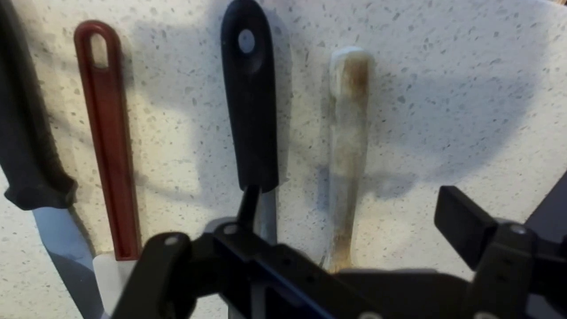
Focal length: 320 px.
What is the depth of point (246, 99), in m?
0.175
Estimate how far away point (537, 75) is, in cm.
22.1
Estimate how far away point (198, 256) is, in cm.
11.0
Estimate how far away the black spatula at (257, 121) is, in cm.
18.5
